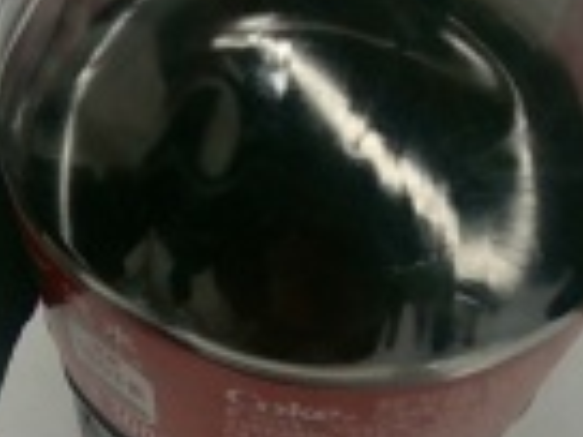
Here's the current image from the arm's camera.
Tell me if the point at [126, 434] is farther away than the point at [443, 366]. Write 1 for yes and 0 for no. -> 1
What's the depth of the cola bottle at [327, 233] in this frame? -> Around 2.7 inches
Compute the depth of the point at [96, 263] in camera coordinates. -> Around 2.9 inches
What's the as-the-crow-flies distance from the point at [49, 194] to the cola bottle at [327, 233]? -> Around 0.9 inches
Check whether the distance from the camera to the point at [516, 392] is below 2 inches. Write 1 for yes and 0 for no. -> 0
